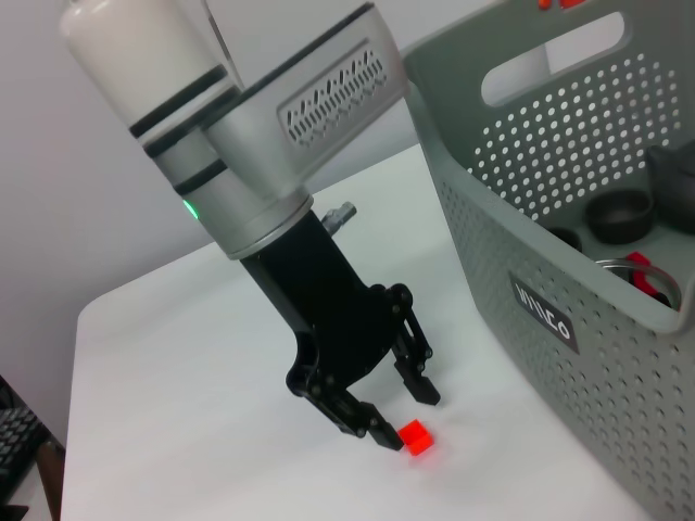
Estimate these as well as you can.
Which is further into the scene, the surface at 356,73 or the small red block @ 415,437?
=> The small red block @ 415,437.
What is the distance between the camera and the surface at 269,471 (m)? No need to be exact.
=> Approximately 0.44 metres.
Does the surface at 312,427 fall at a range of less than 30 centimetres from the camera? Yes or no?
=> No.
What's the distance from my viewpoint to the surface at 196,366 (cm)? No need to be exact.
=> Approximately 56 centimetres.
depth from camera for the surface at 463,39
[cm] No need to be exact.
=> Approximately 42 centimetres.
